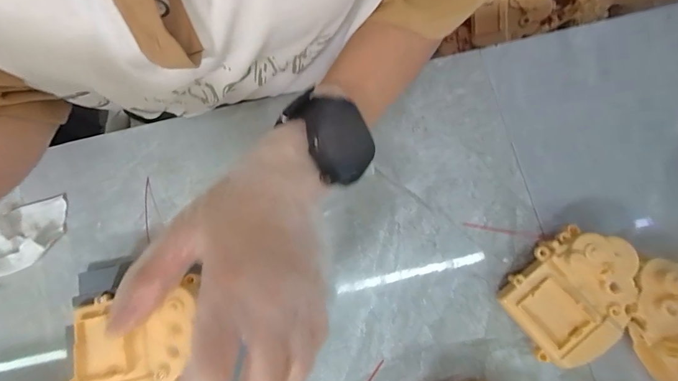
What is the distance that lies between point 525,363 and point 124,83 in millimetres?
350

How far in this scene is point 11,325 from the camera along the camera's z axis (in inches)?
11.85

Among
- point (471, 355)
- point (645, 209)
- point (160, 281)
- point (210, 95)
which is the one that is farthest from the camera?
point (645, 209)

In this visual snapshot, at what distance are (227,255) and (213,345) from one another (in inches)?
1.56

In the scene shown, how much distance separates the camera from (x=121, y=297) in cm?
17.2

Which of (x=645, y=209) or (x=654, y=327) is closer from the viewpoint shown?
(x=654, y=327)

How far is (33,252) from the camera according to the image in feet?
0.962

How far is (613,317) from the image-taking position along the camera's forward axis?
0.871 feet

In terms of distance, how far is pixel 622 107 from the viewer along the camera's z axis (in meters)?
0.327

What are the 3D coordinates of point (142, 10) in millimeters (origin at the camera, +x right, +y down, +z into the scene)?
(-87, -79, 151)

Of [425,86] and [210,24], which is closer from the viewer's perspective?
[210,24]

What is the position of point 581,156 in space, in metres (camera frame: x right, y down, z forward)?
(0.211, -0.030, 0.310)

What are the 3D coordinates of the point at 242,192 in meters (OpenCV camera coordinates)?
(-0.052, 0.001, 0.191)

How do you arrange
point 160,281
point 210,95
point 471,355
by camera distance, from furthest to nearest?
1. point 471,355
2. point 210,95
3. point 160,281

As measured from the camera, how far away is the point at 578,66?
13.39 inches

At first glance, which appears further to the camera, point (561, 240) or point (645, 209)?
point (645, 209)

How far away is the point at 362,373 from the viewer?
0.946ft

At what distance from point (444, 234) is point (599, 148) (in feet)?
0.509

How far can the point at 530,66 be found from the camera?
13.20 inches

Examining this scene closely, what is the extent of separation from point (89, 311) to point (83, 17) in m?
0.192

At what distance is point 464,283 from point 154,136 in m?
0.307

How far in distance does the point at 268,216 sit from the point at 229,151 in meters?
0.156

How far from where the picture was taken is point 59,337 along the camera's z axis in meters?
0.296
